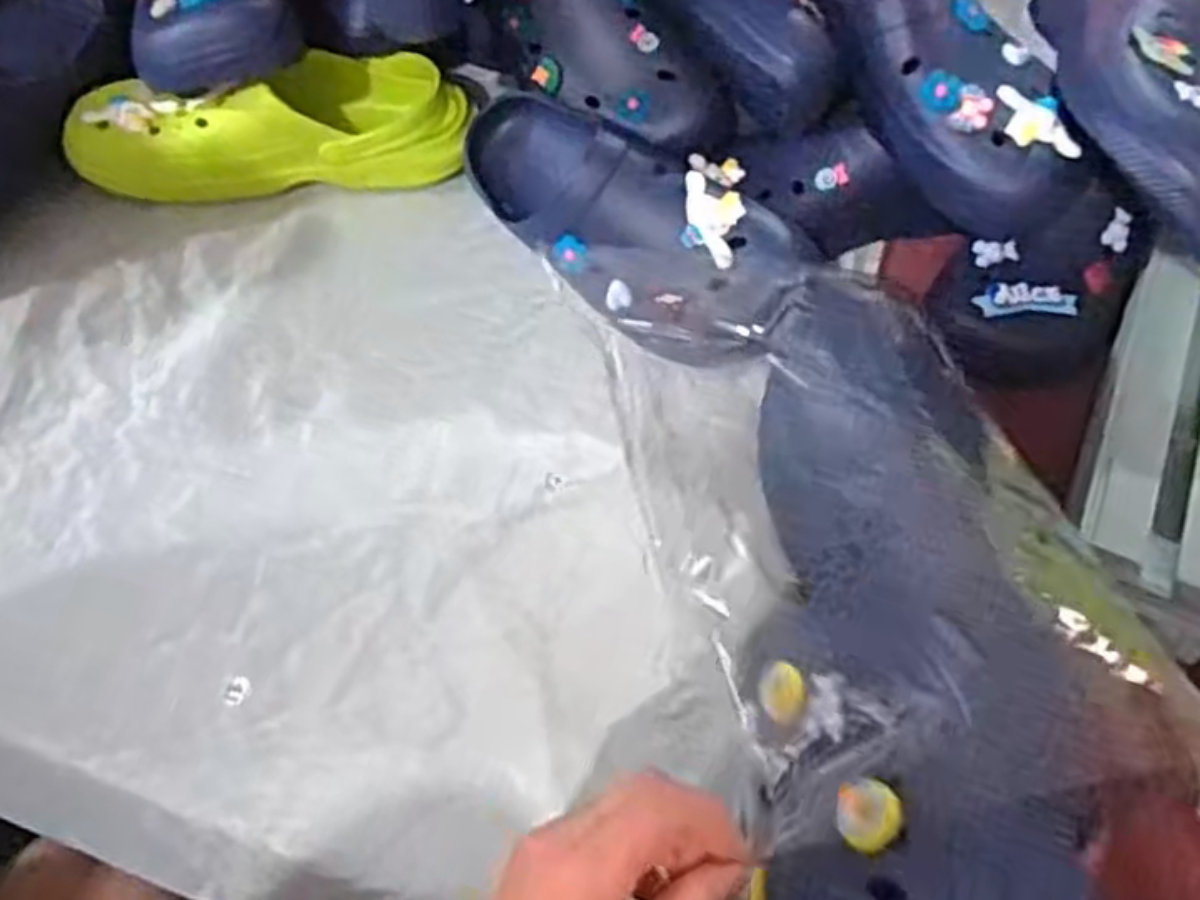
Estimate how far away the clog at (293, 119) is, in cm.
76.7
